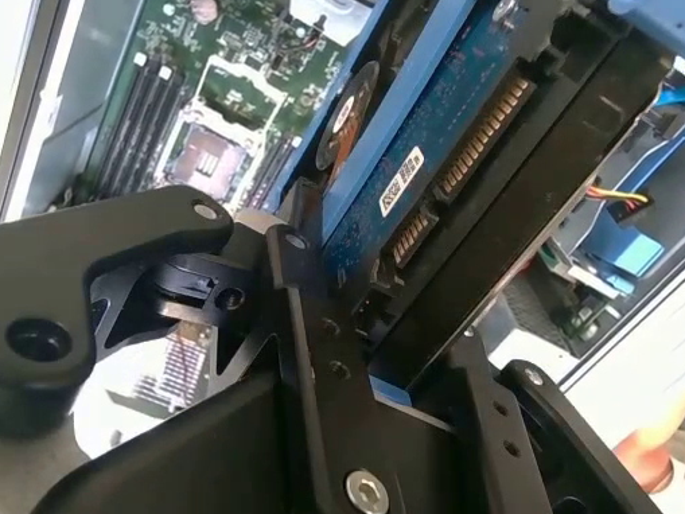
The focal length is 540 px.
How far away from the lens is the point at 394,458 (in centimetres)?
8.4

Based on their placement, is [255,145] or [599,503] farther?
[255,145]

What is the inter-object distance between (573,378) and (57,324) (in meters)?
0.404

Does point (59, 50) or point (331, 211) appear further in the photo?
point (59, 50)

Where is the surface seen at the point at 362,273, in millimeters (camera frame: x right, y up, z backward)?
(4, -3, -110)

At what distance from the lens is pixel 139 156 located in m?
0.466

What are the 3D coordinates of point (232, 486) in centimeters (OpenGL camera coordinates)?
(-1.4, -2.9, -6.7)

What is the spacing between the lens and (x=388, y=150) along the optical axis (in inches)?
4.79

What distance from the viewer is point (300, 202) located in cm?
15.0

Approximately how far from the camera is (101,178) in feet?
1.565

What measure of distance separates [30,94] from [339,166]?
23.9 centimetres

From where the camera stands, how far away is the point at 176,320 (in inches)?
4.16

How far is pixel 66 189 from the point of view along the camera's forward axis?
465 millimetres

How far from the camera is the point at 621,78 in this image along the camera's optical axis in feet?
0.270

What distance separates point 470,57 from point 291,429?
7.6 cm

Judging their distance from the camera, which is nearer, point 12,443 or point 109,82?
point 12,443

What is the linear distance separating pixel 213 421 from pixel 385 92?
0.332ft

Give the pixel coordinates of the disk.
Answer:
(473, 147)
